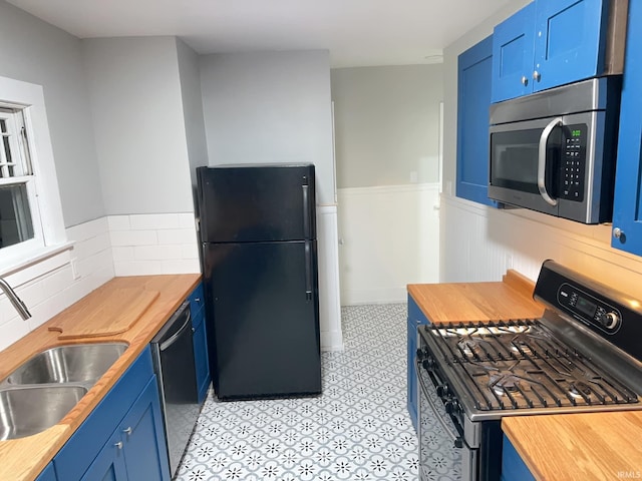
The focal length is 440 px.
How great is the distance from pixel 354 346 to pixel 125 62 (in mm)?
2681

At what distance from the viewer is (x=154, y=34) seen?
2.65 metres

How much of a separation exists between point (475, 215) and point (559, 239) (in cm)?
91

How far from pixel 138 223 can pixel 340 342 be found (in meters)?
1.82

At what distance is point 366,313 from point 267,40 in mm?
2693

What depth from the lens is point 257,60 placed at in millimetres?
3238

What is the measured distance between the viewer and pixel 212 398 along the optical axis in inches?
120

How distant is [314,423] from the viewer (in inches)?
107

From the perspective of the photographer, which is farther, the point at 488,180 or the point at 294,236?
the point at 294,236

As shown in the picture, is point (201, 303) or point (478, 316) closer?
point (478, 316)

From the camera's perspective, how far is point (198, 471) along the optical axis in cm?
235

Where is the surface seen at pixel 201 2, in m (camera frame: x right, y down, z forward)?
(-0.57, -1.13, 2.09)

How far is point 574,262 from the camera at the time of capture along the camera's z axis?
1843mm

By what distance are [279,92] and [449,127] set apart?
127cm

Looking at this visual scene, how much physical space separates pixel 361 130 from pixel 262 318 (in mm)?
2253

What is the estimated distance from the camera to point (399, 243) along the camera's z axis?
4547mm

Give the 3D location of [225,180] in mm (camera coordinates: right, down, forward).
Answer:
(-585, -365, 2709)

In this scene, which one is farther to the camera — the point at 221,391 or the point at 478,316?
the point at 221,391

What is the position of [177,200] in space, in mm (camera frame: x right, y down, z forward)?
(-935, -258, 2881)

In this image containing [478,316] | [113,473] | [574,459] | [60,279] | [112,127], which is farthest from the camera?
[112,127]

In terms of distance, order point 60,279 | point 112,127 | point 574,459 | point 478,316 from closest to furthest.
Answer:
point 574,459 < point 478,316 < point 60,279 < point 112,127

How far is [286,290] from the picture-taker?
2.84 m

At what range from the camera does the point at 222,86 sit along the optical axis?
10.7 ft
